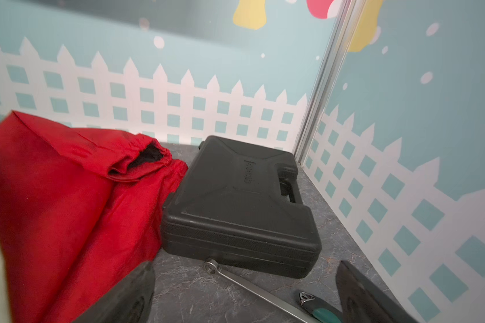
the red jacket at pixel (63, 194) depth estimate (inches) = 8.2
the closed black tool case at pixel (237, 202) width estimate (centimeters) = 18.2
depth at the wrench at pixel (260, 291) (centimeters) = 22.0
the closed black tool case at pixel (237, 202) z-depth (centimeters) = 25.0
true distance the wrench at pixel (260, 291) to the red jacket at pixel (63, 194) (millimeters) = 238
